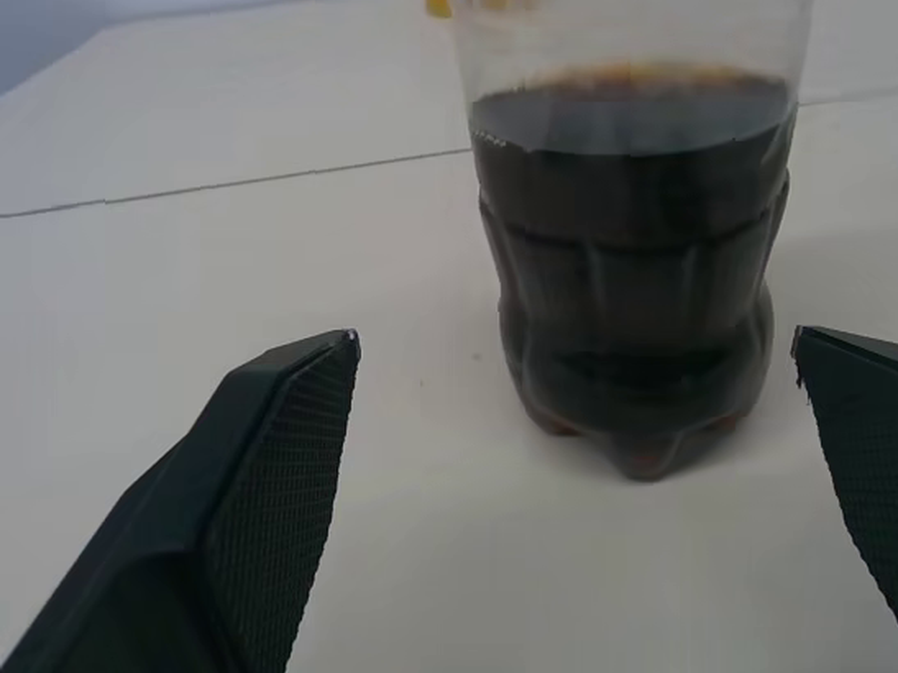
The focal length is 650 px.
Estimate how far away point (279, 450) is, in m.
0.070
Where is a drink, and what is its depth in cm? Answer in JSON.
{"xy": [596, 232], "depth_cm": 11.8}
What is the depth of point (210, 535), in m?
0.057
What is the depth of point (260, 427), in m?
0.068
